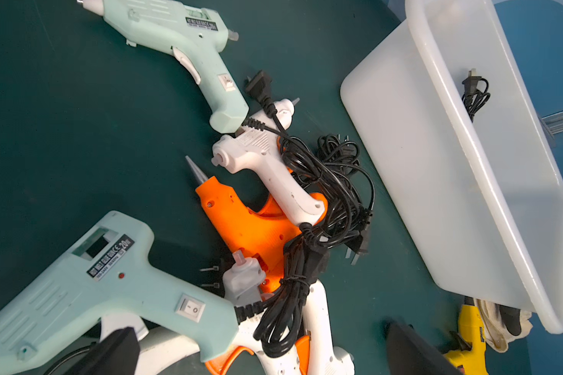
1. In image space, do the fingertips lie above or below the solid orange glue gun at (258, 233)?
Below.
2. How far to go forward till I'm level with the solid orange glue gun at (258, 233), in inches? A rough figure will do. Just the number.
4
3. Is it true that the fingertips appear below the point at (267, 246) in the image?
Yes.
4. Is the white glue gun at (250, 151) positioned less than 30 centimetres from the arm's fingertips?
Yes.
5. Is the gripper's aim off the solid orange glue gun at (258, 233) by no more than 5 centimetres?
Yes.
